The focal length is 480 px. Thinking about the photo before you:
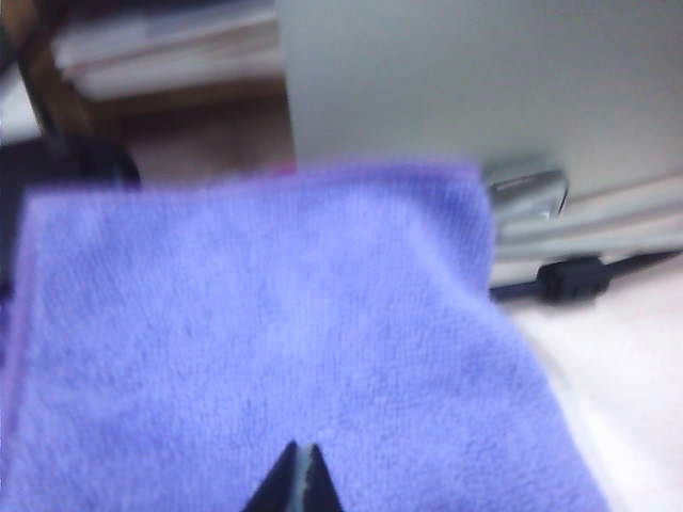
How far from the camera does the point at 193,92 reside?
0.188m

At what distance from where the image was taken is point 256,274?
0.136m

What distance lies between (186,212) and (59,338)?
4.6cm

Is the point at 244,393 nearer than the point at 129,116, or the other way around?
the point at 244,393

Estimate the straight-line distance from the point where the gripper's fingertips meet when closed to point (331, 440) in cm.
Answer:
2.6

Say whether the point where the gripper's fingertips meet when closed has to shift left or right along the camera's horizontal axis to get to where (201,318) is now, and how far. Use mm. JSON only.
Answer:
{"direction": "left", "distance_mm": 31}

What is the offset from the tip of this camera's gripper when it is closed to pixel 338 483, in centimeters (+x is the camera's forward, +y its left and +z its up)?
(2.0, -0.6, -1.5)

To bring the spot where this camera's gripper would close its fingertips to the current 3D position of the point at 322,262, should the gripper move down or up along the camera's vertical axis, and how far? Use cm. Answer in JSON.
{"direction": "up", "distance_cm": 3.6}

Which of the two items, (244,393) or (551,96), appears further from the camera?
(551,96)

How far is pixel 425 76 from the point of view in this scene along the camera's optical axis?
14.9cm

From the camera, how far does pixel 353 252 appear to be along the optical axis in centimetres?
14.0

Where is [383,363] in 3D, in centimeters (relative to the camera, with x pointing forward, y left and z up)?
(12.9, -0.9, -2.8)

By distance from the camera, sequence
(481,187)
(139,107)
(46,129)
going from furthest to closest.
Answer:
(139,107) → (46,129) → (481,187)

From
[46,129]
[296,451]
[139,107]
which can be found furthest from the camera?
[139,107]

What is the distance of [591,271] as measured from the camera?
16.9 cm

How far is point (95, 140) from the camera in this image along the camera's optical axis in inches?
6.34

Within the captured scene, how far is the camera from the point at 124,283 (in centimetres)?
13.0

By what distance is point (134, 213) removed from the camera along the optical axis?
5.41 inches

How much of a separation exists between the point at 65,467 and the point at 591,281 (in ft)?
0.537

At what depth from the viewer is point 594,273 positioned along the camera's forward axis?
170 mm

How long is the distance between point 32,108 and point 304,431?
0.144 m

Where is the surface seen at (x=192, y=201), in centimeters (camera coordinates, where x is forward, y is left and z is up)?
(14.1, 4.6, 1.6)

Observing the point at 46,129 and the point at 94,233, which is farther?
the point at 46,129

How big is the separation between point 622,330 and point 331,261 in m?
0.105

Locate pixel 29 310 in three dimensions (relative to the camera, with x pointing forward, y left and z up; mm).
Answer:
(123, 81, -14)

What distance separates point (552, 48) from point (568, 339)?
9.5 cm

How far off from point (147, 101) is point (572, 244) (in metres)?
0.167
